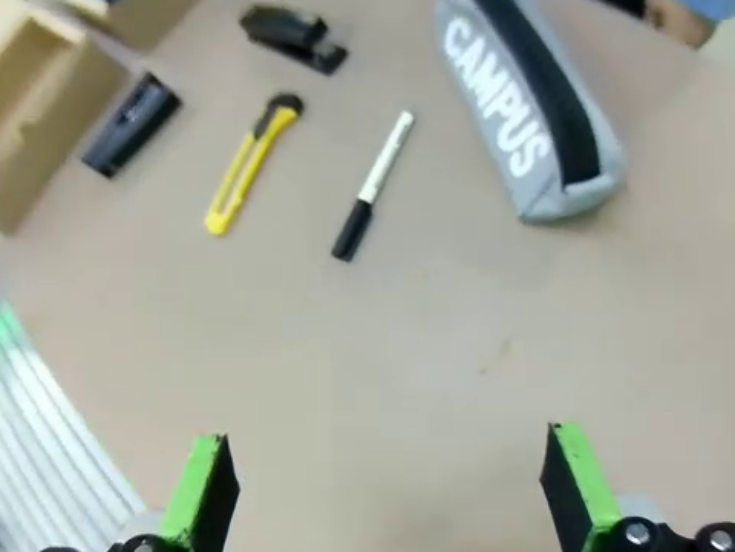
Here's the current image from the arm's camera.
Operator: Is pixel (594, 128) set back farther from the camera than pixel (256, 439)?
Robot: no
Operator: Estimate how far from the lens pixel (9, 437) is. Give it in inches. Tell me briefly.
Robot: Around 26.0 in.
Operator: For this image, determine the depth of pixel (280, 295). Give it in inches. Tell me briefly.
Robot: It's 17.5 in away.
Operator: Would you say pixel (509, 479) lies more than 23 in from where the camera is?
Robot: no
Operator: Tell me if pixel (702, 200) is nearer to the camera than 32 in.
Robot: yes
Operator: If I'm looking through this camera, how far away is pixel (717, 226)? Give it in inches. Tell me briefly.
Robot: The camera is 14.2 in from pixel (717, 226).
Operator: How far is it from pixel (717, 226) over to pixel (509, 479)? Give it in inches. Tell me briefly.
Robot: They're about 9.5 in apart.
